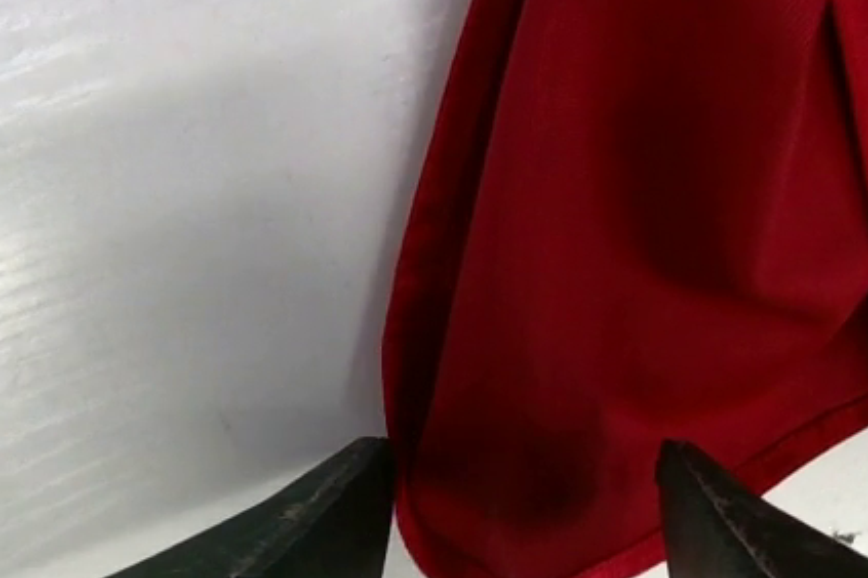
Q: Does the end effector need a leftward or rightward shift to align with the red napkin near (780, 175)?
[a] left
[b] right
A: b
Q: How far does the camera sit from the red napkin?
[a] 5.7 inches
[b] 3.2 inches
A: a
